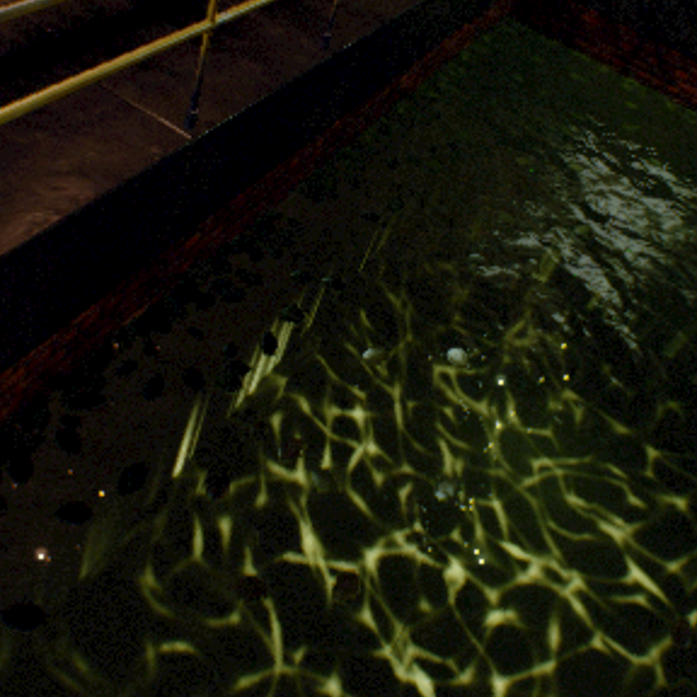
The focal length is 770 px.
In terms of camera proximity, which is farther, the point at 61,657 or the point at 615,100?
the point at 615,100

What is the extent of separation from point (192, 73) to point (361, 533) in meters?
5.59

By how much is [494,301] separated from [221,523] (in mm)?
4767

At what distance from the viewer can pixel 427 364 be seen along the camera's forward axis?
9.79m

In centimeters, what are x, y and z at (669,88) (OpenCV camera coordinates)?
(350, -286, 805)

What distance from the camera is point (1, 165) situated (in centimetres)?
301

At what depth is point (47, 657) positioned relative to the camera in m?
6.15

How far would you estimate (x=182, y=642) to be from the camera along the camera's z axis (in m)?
6.96

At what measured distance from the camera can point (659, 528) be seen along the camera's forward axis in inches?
352

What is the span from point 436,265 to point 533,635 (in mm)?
4509

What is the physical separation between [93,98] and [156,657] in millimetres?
4872

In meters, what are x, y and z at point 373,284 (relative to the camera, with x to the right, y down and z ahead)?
(0.32, -0.88, 9.75)

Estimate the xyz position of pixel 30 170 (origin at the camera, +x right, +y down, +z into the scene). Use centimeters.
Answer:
(-129, -73, 304)

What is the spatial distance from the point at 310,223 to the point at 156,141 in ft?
9.80

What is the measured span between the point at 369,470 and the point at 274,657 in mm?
2062

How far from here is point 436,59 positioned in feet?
22.2

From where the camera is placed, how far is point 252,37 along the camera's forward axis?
4.18 m

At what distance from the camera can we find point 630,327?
33.4 feet

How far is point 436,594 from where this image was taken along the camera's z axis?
27.0 ft
